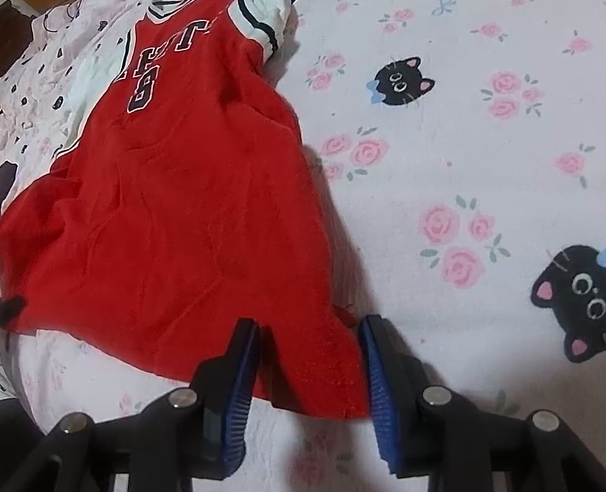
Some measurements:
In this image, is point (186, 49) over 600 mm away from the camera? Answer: No
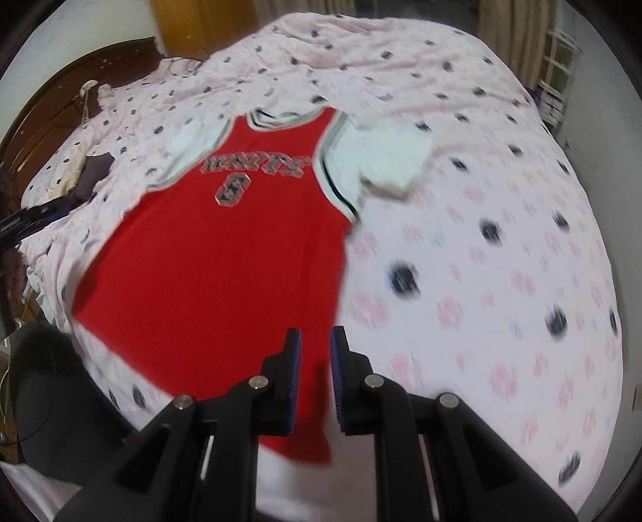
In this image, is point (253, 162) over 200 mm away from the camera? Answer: Yes
